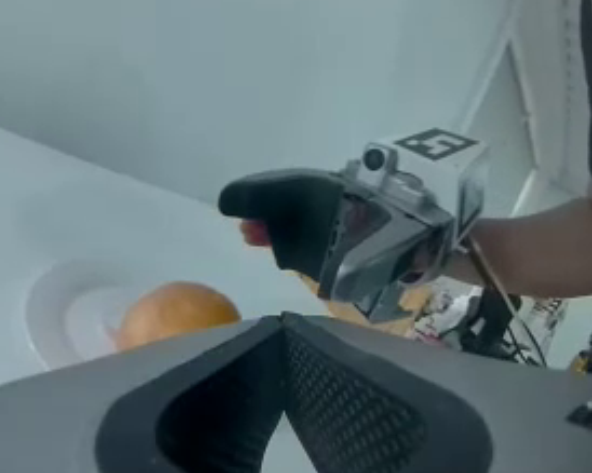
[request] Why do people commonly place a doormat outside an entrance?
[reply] A doormat allows people to wipe dirt and moisture from their shoes before entering.
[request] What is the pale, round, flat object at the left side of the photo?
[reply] A white plate.
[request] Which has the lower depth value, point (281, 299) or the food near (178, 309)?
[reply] The food near (178, 309) is closer.
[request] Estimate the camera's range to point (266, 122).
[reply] Close to 794 mm.
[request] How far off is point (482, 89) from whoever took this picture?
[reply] That's 1480 mm.
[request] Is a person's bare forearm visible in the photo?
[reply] Yes, a bare forearm is visible on the right side.
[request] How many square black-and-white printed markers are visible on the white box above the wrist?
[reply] There is one such marker visible.
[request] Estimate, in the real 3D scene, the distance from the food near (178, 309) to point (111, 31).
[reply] roughly 538 mm
